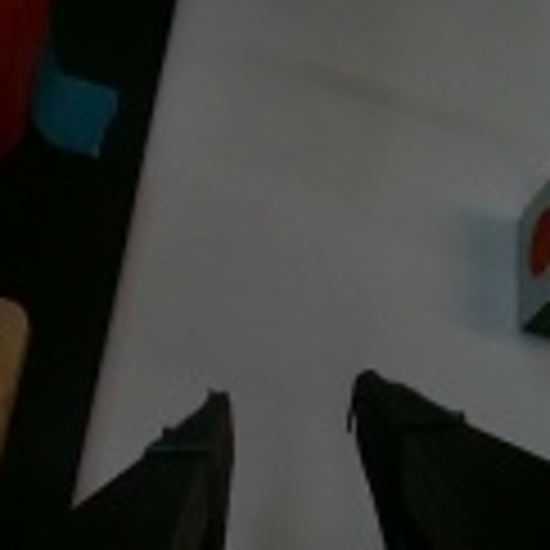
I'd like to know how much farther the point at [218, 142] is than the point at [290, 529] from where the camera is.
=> 4.0 cm.
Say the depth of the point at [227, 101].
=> 25.3 cm.
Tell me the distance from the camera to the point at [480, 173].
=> 26.1 cm.
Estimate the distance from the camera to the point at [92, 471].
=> 20.2 cm.
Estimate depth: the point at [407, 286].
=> 24.0 cm.
